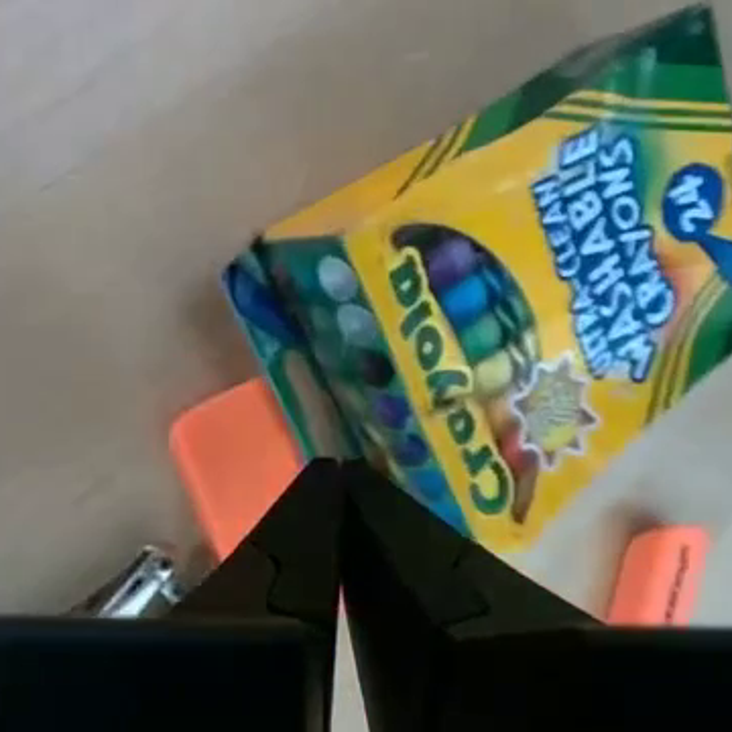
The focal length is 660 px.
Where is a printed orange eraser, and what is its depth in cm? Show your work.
Position in the image: (657, 586)
Edges: (620, 567), (698, 585)
Apparent size = √((698 - 620)² + (585 - 567)²) = 80 px
Actual size ≈ 2.3 cm
Distance = focal length · actual size / apparent size = 660 · 2.3 / 80 = 19.0 cm
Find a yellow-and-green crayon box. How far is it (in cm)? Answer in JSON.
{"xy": [499, 301], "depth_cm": 11.6}
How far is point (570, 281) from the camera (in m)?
0.12
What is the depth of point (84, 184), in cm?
10.6
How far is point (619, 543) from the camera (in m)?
0.18
